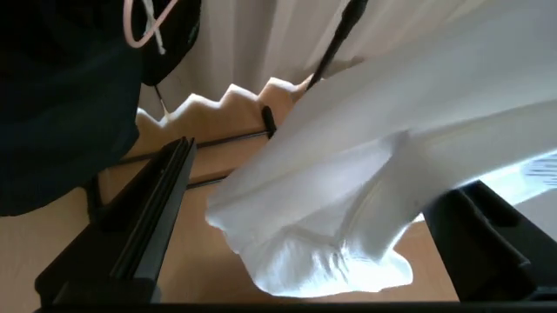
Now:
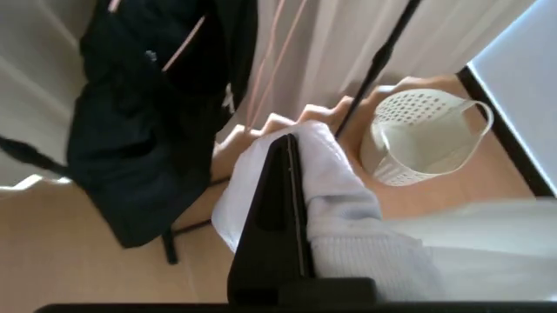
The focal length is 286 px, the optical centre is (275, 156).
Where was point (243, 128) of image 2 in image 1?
[199, 98]
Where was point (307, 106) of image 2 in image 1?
[271, 79]
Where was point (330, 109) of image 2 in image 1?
[294, 85]
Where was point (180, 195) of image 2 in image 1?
[82, 152]
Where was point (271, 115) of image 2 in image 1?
[231, 86]
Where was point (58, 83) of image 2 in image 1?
out of view
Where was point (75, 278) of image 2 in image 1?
out of view
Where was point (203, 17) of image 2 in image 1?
out of view
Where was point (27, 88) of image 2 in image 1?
out of view
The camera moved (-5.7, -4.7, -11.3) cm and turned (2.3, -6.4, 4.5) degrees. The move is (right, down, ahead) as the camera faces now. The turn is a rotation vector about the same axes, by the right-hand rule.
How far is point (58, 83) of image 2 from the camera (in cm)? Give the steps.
Same point in image 1: out of view, so can't triangulate
Estimated depth ≈ 76.3 cm
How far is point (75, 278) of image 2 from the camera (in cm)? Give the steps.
Same point in image 1: out of view, so can't triangulate
Estimated depth ≈ 116.1 cm
